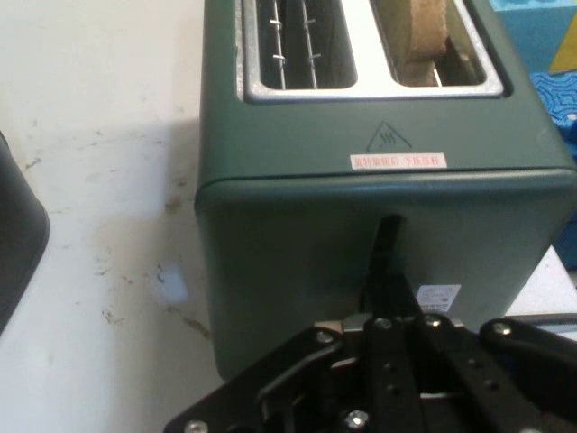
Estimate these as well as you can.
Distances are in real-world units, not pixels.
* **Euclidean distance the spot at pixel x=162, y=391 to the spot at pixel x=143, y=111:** 0.223 m.
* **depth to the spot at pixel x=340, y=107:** 0.189 m.
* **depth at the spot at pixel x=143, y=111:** 0.418 m.
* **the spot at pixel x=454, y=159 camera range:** 0.177 m.
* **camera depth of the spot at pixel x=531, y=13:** 1.025 m.
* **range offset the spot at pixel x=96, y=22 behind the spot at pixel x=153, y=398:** 0.213 m.
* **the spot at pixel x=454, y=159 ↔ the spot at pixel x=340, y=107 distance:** 0.042 m.
